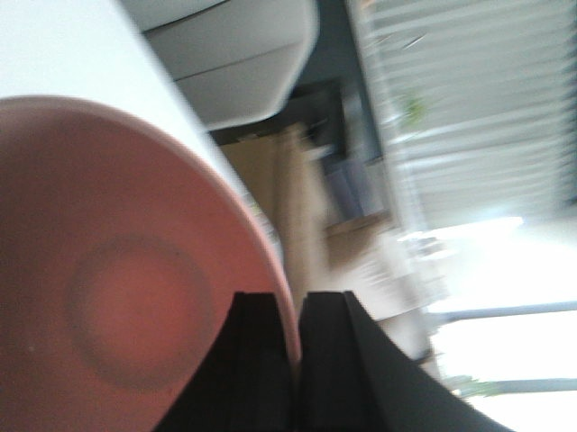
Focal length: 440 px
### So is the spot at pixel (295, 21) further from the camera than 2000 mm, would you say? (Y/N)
N

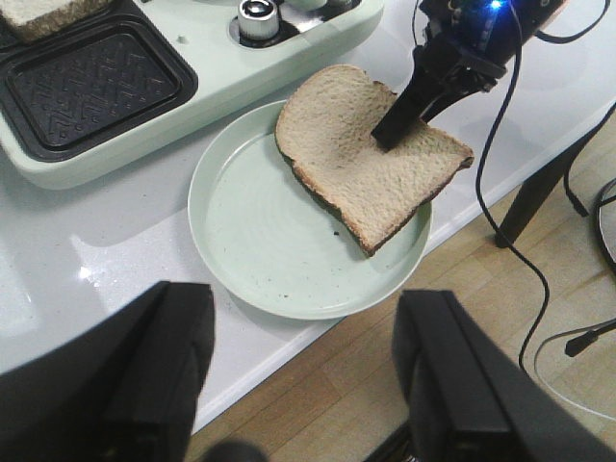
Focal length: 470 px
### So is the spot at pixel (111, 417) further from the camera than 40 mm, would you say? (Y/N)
Y

